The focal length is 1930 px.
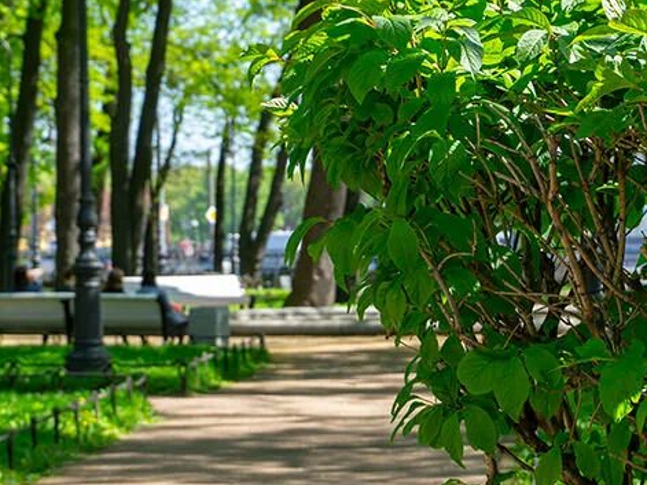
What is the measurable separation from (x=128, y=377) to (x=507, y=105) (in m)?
14.7

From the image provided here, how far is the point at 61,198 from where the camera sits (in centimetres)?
3651

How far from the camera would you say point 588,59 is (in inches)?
136

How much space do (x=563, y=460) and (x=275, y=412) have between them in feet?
47.1

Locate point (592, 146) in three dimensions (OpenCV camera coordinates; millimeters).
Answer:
(560, -200, 4004)

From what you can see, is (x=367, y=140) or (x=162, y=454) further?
(x=162, y=454)

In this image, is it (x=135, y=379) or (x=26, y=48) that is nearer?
(x=135, y=379)

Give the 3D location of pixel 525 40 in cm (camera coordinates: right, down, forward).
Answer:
(37, -37, 348)

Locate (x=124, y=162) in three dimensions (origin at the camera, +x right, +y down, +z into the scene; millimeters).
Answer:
(-4123, -1650, 39908)

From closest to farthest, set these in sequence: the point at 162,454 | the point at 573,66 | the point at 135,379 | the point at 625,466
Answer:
the point at 573,66 → the point at 625,466 → the point at 162,454 → the point at 135,379

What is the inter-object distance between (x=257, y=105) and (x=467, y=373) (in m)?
1.11

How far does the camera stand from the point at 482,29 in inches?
146

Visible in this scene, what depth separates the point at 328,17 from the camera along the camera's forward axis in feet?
12.6

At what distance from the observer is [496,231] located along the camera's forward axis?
4243 mm

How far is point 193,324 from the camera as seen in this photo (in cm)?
2730

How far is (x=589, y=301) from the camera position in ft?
13.3

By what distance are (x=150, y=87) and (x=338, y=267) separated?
36.3 m

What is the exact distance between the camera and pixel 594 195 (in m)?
4.11

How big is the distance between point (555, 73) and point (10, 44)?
142 feet

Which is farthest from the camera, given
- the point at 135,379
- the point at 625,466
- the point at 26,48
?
the point at 26,48

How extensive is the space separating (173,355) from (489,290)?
20.8m

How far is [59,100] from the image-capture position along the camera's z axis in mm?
35257

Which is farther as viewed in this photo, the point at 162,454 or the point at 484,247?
the point at 162,454
